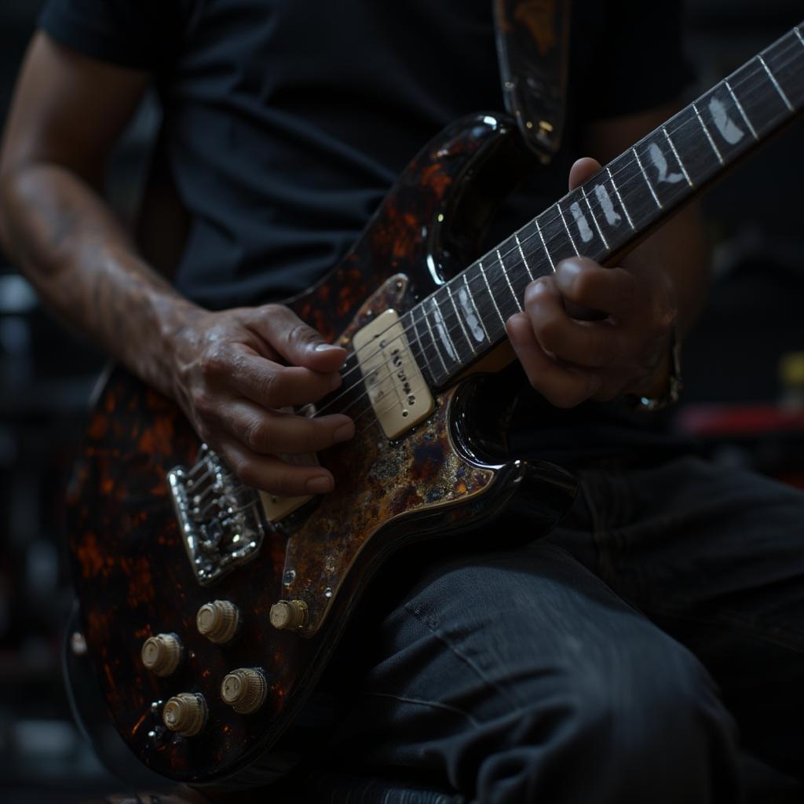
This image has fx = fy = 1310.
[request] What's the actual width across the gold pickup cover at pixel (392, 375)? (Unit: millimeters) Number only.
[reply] 37
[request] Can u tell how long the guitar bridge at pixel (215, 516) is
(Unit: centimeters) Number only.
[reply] 9.3
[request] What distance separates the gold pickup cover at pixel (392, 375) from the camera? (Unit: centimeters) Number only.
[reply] 88.9
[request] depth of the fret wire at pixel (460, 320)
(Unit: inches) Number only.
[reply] 33.8
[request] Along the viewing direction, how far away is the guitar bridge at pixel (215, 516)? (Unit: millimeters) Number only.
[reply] 945
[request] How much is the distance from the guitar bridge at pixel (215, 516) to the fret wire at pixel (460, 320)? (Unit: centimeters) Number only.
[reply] 23.6
